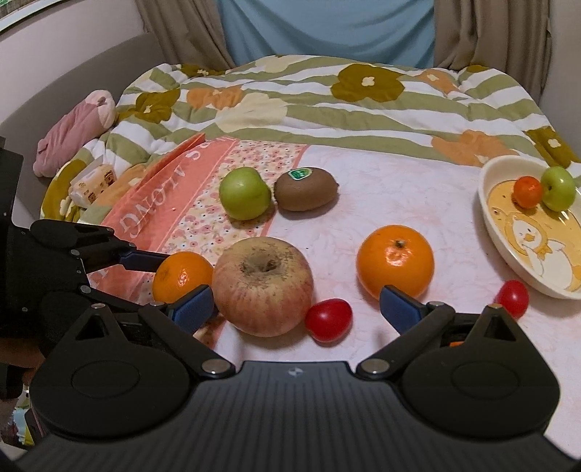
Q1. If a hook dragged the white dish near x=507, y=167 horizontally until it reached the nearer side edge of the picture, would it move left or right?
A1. right

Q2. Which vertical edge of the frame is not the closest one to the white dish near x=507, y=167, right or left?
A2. left

